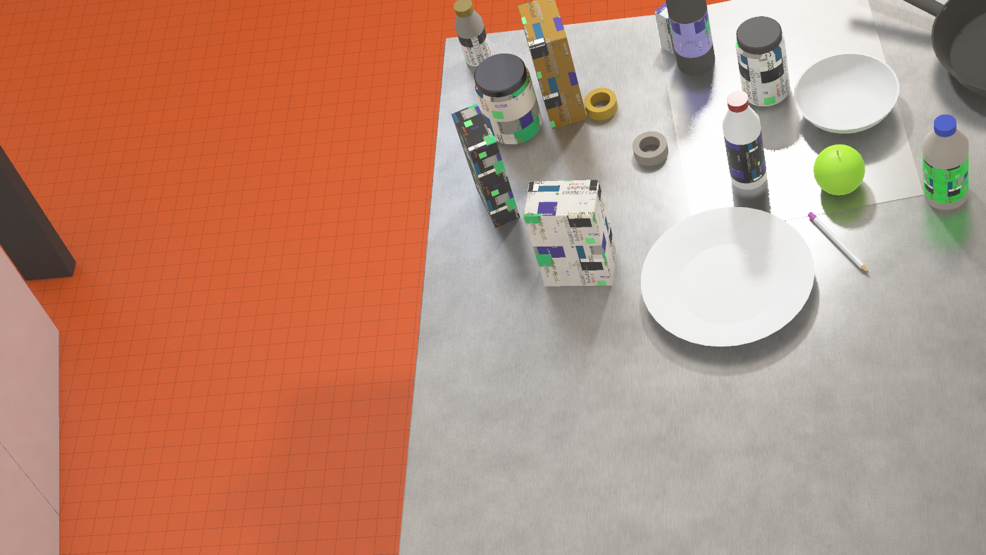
When the point at (565,20) and the plate at (727,276) are compared by camera distance, the farther is the point at (565,20).
The estimated depth of the box at (552,62) from the camera is 2.7 m.
The estimated depth of the point at (9,276) from the camera is 3.5 m.
The distance between the lens and the point at (915,15) is 2.8 m.
The depth of the point at (119,527) is 3.4 m.
The straight-line distance between the plate at (727,276) and the box at (552,62) is 0.4 m.
